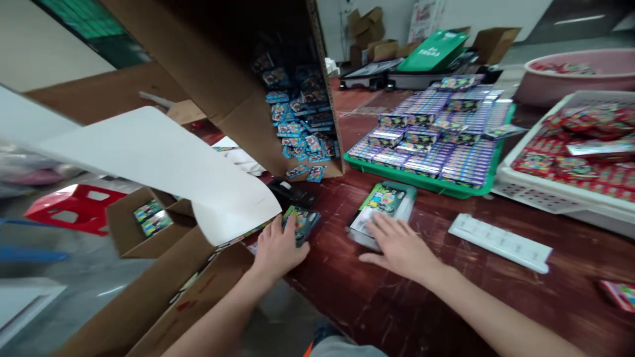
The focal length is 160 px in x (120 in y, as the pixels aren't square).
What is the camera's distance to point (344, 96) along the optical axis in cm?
110.7

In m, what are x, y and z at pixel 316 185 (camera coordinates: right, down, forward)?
(-0.001, 0.031, 0.543)

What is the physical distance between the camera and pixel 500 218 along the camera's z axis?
0.34 metres

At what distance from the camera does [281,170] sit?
0.58 metres

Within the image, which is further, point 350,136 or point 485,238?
point 350,136

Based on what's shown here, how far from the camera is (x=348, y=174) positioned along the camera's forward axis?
0.54m

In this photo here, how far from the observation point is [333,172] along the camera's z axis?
569mm

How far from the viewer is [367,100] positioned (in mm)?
958

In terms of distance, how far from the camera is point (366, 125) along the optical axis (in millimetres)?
743

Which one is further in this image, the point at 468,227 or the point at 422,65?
the point at 422,65

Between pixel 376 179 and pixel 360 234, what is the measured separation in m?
0.23

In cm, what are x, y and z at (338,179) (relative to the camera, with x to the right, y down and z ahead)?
(7.2, 0.7, 54.1)

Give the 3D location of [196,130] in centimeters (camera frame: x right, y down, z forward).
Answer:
(-88.4, -47.3, 122.9)

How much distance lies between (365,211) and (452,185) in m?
0.22

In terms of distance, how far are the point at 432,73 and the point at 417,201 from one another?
3.492ft

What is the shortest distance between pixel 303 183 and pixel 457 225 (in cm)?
43.9

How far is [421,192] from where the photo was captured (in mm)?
423

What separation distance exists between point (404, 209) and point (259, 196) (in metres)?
0.45

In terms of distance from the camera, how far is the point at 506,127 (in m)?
0.38

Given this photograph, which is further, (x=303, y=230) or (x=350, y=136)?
(x=350, y=136)

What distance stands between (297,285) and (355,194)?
31.6cm

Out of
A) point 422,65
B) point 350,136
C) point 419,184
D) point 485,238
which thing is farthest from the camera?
point 422,65

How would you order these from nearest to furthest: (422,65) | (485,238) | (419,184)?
(485,238)
(419,184)
(422,65)
